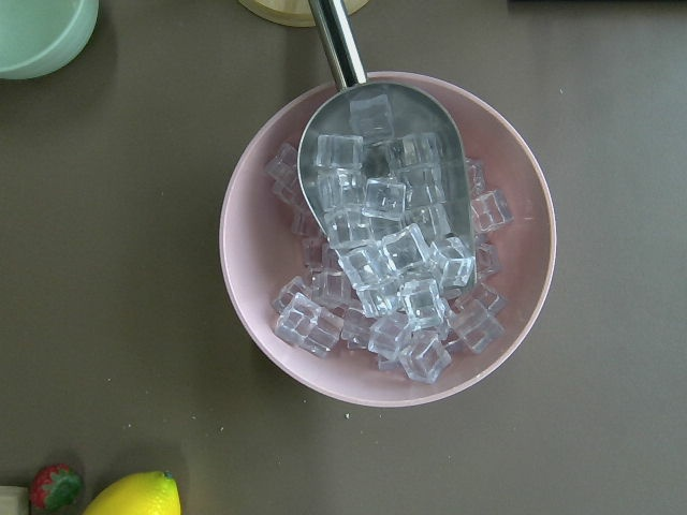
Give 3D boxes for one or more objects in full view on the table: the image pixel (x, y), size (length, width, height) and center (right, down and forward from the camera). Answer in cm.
red strawberry: [54, 487], [3.2, 2.8, 2.4], [-21.7, 17.4, 37.7] cm

